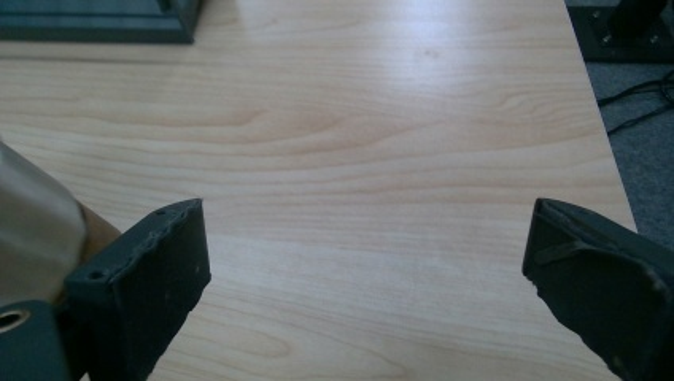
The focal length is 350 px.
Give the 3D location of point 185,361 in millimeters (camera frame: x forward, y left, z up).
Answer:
(147, 65, -73)

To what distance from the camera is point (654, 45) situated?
1.214 metres

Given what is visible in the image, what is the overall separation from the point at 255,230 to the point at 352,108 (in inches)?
3.77

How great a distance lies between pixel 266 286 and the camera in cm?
16.1

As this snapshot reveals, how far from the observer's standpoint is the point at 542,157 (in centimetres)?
18.5

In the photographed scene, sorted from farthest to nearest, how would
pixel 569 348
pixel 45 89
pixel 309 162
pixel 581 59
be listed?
pixel 45 89
pixel 581 59
pixel 309 162
pixel 569 348

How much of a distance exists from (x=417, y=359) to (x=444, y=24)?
0.735 feet

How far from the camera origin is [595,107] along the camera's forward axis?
0.200 meters

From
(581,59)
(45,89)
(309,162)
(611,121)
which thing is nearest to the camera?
(309,162)

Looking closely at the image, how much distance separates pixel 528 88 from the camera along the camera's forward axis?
21.2 centimetres

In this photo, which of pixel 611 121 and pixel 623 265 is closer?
pixel 623 265

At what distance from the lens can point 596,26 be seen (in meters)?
1.266

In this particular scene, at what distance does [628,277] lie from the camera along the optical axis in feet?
0.199

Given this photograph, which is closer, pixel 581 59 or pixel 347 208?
pixel 347 208

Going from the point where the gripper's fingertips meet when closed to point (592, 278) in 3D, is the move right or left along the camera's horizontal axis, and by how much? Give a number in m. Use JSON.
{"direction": "right", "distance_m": 0.042}

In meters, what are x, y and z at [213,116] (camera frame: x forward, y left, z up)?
(0.220, 0.078, 0.047)

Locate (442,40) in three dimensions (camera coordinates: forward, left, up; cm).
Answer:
(24.1, -7.5, 10.5)

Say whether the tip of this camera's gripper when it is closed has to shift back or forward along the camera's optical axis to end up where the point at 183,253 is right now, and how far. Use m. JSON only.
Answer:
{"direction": "back", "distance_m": 0.034}

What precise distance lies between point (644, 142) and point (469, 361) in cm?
130.4

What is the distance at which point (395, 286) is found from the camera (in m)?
0.156

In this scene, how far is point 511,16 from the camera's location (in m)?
0.249

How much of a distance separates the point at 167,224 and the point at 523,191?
0.167m

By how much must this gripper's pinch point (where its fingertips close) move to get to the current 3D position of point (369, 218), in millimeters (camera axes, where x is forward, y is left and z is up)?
(62, -8, -8)

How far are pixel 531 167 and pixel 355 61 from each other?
13.0cm

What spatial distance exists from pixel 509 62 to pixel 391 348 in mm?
193

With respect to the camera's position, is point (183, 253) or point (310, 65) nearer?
point (183, 253)

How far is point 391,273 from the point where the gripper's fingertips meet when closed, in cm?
5.9
